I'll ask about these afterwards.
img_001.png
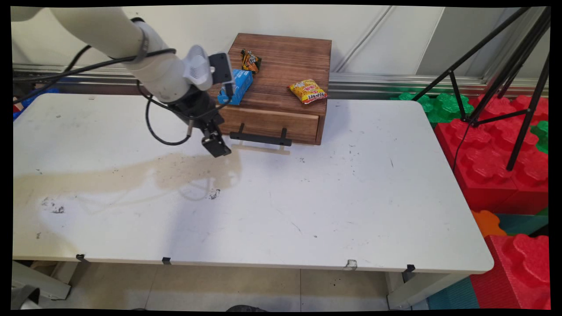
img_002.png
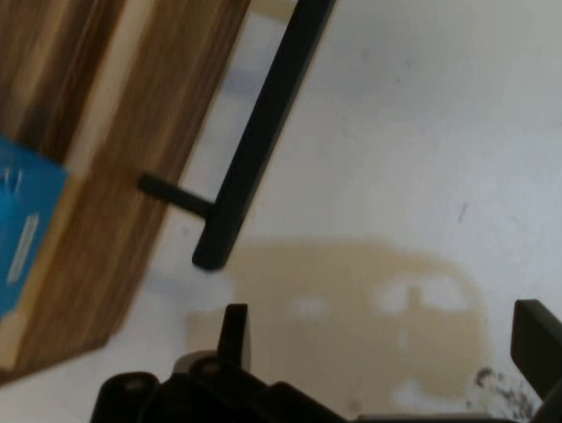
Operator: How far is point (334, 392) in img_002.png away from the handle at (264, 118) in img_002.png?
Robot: about 6.5 inches
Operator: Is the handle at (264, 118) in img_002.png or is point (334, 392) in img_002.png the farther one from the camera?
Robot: point (334, 392) in img_002.png
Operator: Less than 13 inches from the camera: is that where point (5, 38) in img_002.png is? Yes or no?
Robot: yes
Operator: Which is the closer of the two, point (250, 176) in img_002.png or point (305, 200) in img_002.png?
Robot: point (250, 176) in img_002.png
